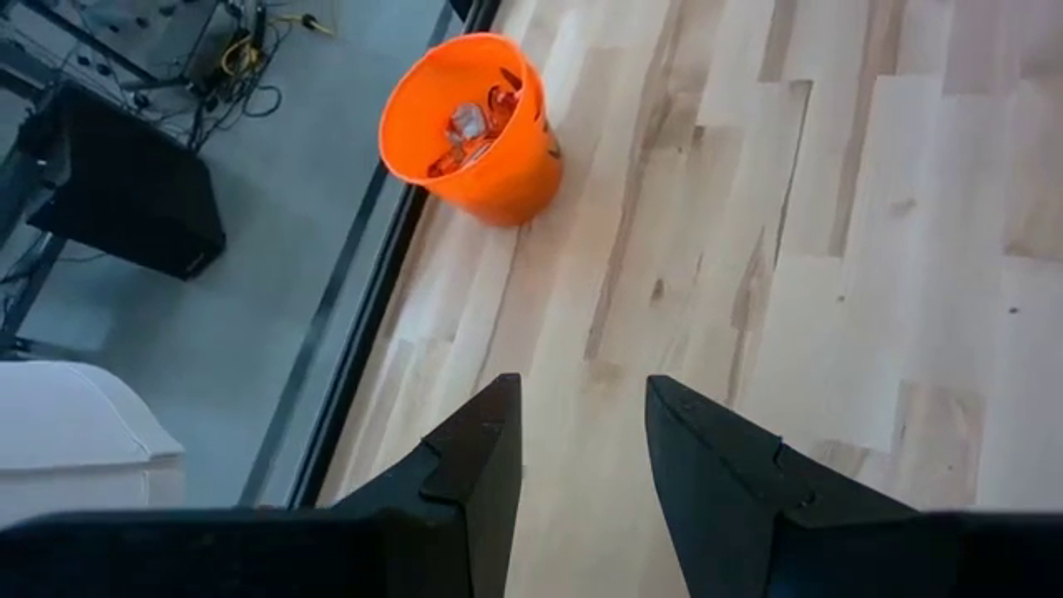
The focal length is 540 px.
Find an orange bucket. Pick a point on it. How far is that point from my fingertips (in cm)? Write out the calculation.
Where the fingertips would meet: at (586, 398), depth ≈ 11.0 cm
Orange bucket: at (500, 188), depth ≈ 45.6 cm
Ahead = object depth − fingertip depth = 45.6 − 11.0 = 34.6 cm
Right of the fingertips ≈ -4.0 cm
Down from the fingertips ≈ -11.7 cm
Straight-line distance = √(ahead² + right² + down²) = √(34.6² + (-4.0)² + (-11.7)²) = 36.7 cm
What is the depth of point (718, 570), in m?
0.074
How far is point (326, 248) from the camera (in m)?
1.954
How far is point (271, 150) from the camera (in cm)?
230.8
